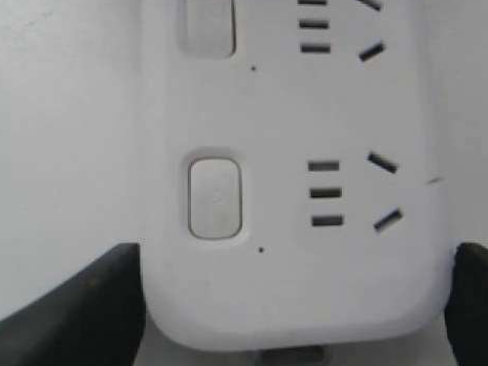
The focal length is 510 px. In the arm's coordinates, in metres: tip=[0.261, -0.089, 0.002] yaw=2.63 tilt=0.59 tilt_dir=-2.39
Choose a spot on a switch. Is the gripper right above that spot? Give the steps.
Switch: at (214, 176)
Where the gripper would land: (302, 302)
Gap right in the image ≈ -0.021 m
Gap up in the image ≈ 0.027 m
Image right, in the arm's axes = (cos(yaw), sin(yaw)) = (cos(2.63), sin(2.63)) = (-0.872, 0.490)
Image up, in the arm's axes = (-sin(yaw), cos(yaw)) = (-0.490, -0.872)
Move = gap right × image right + gap up × image up = -0.021 × (-0.872, 0.490) + 0.027 × (-0.490, -0.872) = (0.005, -0.034) m
New position = tip + move = (0.261, -0.089) + (0.005, -0.034) = (0.266, -0.123) m
Distance to move = √(0.005² + (-0.034)²) = 0.034 m
Lined up (within 0.02 m)? 0.034 ≥ 0.02, so no
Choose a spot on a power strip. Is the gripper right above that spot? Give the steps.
Power strip: at (295, 219)
Where the gripper would land: (302, 302)
Gap right in the image ≈ -0.004 m
Gap up in the image ≈ 0.019 m
Image right, in the arm's axes = (cos(yaw), sin(yaw)) = (cos(2.63), sin(2.63)) = (-0.872, 0.490)
Image up, in the arm's axes = (-sin(yaw), cos(yaw)) = (-0.490, -0.872)
Move = gap right × image right + gap up × image up = -0.004 × (-0.872, 0.490) + 0.019 × (-0.490, -0.872) = (-0.006, -0.019) m
New position = tip + move = (0.261, -0.089) + (-0.006, -0.019) = (0.255, -0.108) m
Distance to move = √((-0.006)² + (-0.019)²) = 0.01992 m
Lined up (within 0.02 m)? 0.01992 < 0.02, so yes
